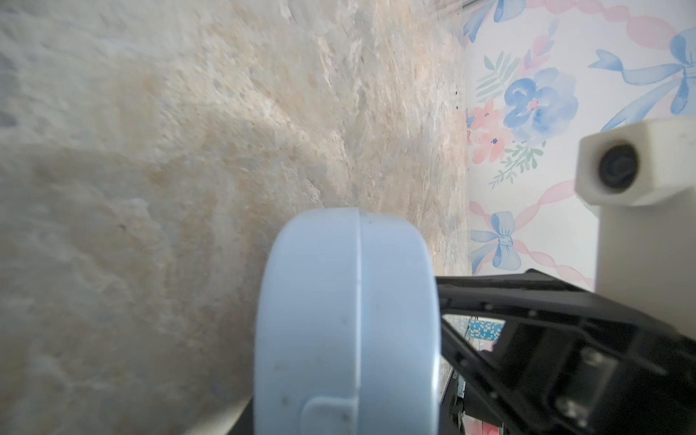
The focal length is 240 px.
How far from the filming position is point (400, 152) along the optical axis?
0.751 ft

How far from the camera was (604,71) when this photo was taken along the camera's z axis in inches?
20.09

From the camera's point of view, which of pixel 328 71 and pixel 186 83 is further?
pixel 328 71

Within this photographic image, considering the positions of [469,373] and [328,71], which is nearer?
[469,373]

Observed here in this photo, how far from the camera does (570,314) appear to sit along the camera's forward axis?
0.314ft

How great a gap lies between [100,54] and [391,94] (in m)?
0.20

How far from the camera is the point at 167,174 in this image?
7.6 centimetres

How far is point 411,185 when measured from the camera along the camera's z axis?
25.4 centimetres

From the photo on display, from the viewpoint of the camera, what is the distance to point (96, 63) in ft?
0.21

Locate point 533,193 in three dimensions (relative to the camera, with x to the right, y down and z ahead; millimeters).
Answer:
(463, -64, 590)

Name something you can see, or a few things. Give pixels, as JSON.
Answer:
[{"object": "alarm", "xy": [347, 319]}]

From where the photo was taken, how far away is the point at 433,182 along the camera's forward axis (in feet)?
1.04

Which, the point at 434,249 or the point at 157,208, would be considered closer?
the point at 157,208

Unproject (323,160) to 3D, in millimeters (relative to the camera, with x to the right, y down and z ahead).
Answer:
(-11, -33, 138)

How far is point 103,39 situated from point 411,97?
0.25 meters

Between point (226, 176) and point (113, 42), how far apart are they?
0.143 feet

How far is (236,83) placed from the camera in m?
0.10

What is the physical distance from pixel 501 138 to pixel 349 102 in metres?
0.62
